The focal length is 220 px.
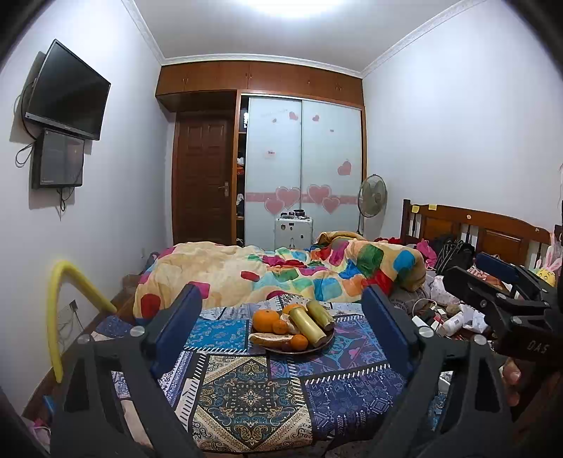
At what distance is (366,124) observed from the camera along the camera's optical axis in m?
2.342

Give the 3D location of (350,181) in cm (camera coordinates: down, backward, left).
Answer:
(-54.9, -245.4, -81.5)

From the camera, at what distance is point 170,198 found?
2.709 meters

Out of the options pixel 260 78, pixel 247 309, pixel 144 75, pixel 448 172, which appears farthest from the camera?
pixel 260 78

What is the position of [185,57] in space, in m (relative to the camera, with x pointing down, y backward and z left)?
(-2.068, -1.825, 1.171)

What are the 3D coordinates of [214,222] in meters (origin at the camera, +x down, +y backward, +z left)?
(-0.071, -2.843, 0.914)

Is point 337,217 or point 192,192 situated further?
point 192,192

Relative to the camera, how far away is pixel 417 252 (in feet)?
2.610

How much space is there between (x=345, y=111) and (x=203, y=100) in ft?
5.813

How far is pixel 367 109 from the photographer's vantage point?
225.0 cm

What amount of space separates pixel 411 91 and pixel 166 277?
7.657 ft

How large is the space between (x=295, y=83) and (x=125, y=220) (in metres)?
2.334

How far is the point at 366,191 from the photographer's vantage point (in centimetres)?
195.0

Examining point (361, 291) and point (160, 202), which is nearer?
point (361, 291)

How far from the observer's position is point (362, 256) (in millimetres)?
986

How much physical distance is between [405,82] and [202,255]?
226.9 centimetres

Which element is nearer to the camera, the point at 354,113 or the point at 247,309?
the point at 247,309

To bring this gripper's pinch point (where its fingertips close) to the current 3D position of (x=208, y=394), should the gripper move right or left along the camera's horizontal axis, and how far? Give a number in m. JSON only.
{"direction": "left", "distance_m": 0.125}

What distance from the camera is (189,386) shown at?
282mm

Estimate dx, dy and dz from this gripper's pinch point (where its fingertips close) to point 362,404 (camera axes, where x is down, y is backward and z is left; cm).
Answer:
(25.0, -11.2, -13.0)

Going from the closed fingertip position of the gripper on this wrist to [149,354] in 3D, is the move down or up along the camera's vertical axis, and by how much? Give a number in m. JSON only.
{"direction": "down", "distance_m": 0.017}

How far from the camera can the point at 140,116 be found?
5.463 feet

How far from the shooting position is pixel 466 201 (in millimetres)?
1078

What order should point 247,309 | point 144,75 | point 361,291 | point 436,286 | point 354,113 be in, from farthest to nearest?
point 354,113, point 144,75, point 436,286, point 361,291, point 247,309

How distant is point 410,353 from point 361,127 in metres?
2.808

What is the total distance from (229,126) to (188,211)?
51.31 inches

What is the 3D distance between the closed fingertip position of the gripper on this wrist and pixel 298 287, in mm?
746
